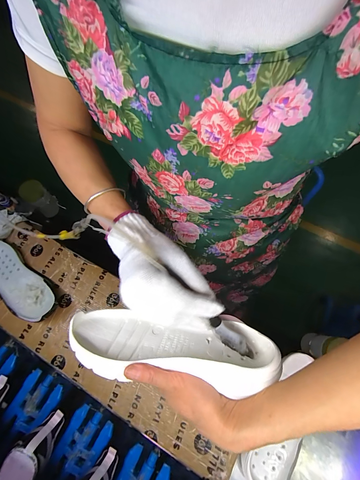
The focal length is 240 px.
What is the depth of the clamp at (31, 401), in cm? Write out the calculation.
Edge pixels: (51, 375), (13, 434)
Actual size ≈ 15.2 cm
Size in pixels = √((51 - 13)² + (434 - 375)²) = 70 px
Depth = focal length · actual size / size in pixels = 240 · 15.2 / 70 = 52.1 cm
